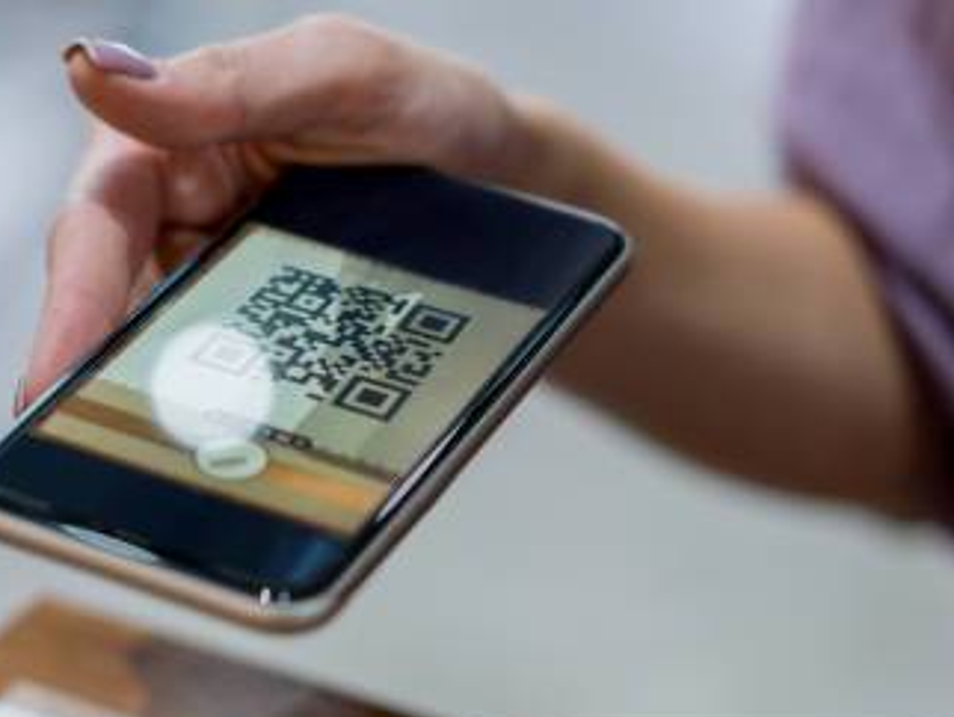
(1) nearer the camera? the smartphone or the point at (916, 60)
Solution: smartphone
(2) I need to know if the silver phone frame is closer than 50 centimetres to the camera.
Solution: No
(3) For this image, determine the depth of the phone screen. I need it in centimetres. Round it. Number only.
Solution: 66
(4) At what distance from the camera does the point at (718, 434) appear in centimetres? Round it. Number only.
Solution: 89
(5) What's the as-the-crow-flies distance from the smartphone at (297, 392) to the silver phone frame at (365, 558) in centimetres? Round it. Number only.
Solution: 5
(6) How far apart, point to point, are the point at (718, 434) and the phone screen at (294, 380) in centimetres? Round it. Number only.
Solution: 26
(7) Give me the direct distance from the point at (893, 19) to the point at (878, 99). I need it in centimetres. Round it. Number only.
Solution: 2
(8) Would you say the point at (878, 99) lies more than 150 centimetres from where the camera is?
Solution: No
